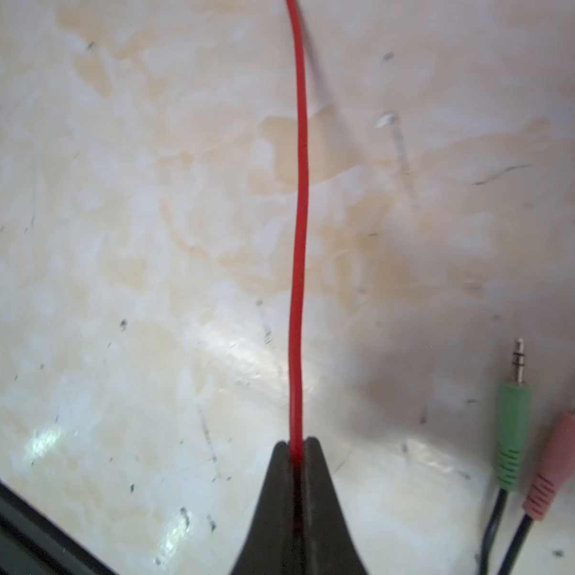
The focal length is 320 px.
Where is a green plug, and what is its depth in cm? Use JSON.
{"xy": [512, 428], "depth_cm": 10.9}
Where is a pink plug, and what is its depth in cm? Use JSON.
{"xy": [573, 430], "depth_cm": 10.6}
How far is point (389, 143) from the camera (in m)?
0.120
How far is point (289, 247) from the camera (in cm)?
13.2
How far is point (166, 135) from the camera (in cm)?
14.6
